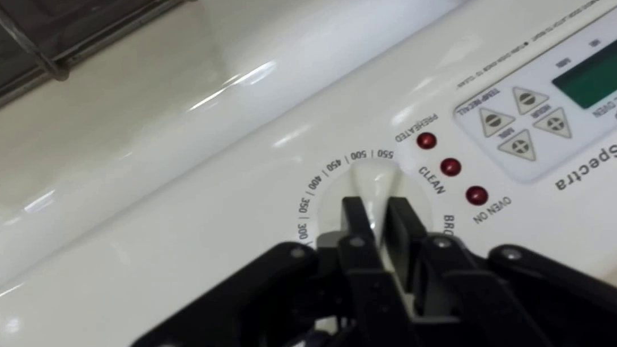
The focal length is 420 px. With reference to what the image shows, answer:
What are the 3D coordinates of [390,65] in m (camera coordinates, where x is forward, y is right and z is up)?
(0.234, 0.046, 0.060)

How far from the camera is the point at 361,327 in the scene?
3.31 inches

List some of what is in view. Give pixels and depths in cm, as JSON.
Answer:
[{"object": "knob", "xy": [376, 177], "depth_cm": 19.9}]

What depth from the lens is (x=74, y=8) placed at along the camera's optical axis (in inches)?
11.23

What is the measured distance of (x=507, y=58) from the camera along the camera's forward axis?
22.3cm

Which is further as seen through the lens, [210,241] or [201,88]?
[201,88]

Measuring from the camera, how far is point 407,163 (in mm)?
206

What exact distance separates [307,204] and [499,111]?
0.348 feet

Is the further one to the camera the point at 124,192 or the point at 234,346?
the point at 124,192

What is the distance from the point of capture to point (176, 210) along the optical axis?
219mm

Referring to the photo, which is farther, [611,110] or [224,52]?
[224,52]

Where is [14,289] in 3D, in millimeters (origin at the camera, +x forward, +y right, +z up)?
(214, -155, -61)

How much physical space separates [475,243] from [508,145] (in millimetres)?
52

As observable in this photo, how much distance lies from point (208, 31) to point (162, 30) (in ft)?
0.117

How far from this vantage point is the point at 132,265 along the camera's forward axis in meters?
0.208

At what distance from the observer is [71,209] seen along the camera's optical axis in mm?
337

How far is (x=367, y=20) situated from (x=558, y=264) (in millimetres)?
300

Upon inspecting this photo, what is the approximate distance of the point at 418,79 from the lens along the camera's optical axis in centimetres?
22.7
